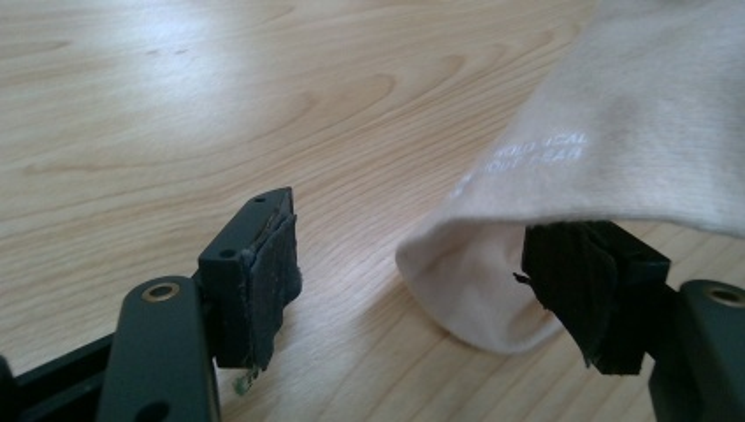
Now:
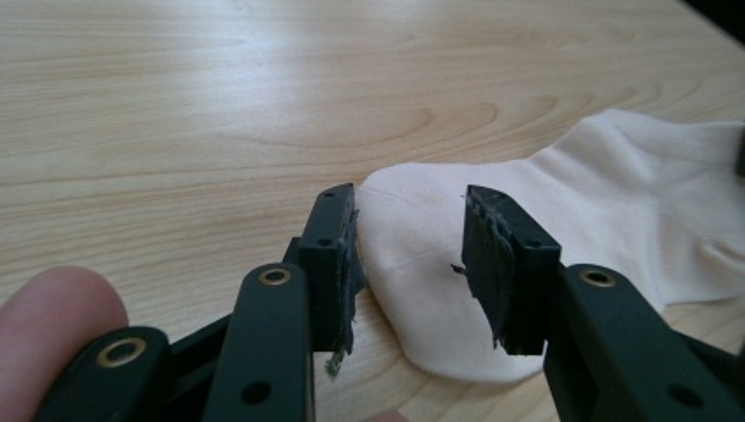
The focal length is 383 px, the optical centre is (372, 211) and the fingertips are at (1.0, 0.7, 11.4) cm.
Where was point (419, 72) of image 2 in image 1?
[298, 50]
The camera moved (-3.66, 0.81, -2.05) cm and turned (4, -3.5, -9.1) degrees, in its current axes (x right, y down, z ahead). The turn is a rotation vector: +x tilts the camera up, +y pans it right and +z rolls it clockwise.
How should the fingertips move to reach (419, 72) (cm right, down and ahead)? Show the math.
In image 1: (298, 50)
Lens distortion: small
Corrected for the turn = (298, 50) rotated by (-4, 3.5, 9.1) degrees = (347, 74)
Disparity in x = 347 − 419 = -72 px
Pixels from centre = 347 − 372 = -25 px
Depth = (focal length × move right − pixels from centre × move ahead) ÷ disparity = (383 × (-3.66) − (-25) × (-2.05)) ÷ (-72) = (-1401.78 − 51.25) ÷ (-72) = -1453.03 ÷ (-72) = 20.2 cm
Right of the camera = (x − centre x) × depth ÷ focal length = (419 − 372) × 20.2 ÷ 383 = 2.5 cm
Down from the camera = (y − centre y) × depth ÷ focal length = (72 − 211) × 20.2 ÷ 383 = -7.3 cm
Offset = (right, down, depth) − fingertips = (2.5, -7.3, 20.2) − (1.0, 0.7, 11.4) = (1.5, -8.0, 8.8) cm
Would closing now pinch that exact spot? no
